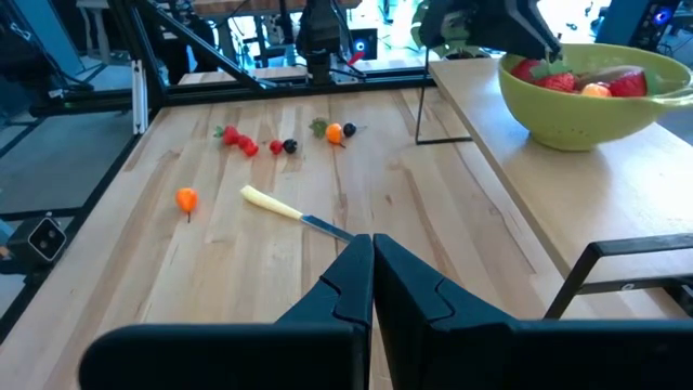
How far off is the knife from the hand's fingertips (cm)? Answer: 42.3 cm
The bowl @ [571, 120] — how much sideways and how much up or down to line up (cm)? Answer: right: 17.5 cm, up: 1.1 cm
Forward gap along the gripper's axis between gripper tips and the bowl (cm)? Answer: 19.3 cm
